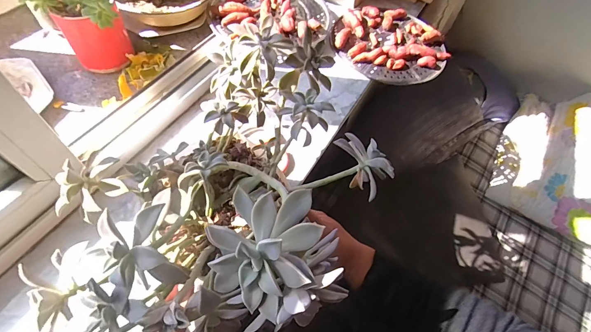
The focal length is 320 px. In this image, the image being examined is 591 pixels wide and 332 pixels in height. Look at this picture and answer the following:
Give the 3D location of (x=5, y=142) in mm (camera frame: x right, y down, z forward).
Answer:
(-318, -26, 359)

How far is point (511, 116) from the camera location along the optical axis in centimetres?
109.2

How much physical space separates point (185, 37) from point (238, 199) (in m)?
0.565

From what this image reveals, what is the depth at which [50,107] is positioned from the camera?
573 millimetres

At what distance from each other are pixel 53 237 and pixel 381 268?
45.2cm

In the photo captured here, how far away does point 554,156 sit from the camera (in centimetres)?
98.0

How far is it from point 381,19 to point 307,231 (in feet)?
2.197

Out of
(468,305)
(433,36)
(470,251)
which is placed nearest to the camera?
(468,305)

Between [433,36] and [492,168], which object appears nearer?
[433,36]

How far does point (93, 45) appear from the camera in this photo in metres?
0.577

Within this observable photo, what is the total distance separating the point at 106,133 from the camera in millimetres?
524

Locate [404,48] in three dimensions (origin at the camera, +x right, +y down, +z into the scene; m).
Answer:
(0.240, -0.258, 0.689)

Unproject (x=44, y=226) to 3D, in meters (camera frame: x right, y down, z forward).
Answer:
(-0.347, 0.084, 0.453)

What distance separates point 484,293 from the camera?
2.900 ft

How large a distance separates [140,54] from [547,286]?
4.001ft

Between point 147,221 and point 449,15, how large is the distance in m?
1.018

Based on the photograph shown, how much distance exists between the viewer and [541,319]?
0.866m

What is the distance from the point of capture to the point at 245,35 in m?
0.374

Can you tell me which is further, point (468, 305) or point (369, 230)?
point (369, 230)

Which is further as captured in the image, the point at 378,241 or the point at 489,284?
the point at 489,284

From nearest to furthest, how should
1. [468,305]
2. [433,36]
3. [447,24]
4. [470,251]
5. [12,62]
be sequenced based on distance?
[468,305]
[12,62]
[433,36]
[470,251]
[447,24]

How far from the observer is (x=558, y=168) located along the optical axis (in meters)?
0.958

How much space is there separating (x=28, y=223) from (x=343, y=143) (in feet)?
1.424
